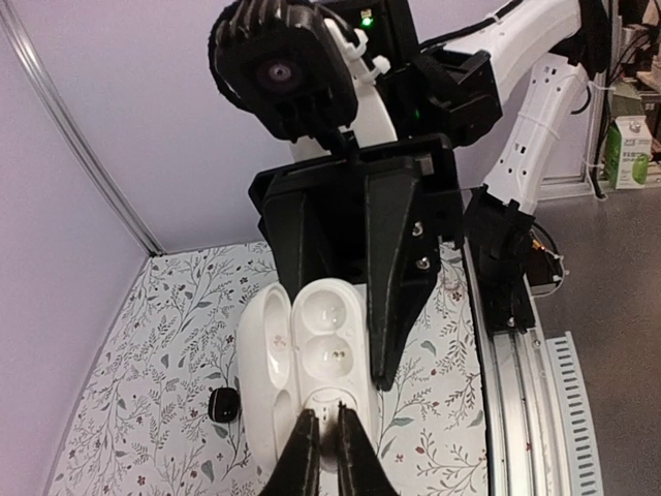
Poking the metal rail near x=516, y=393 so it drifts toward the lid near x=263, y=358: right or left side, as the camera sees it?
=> right
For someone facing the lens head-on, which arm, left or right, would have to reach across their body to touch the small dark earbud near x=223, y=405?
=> left
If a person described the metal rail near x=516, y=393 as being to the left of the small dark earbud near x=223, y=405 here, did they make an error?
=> yes
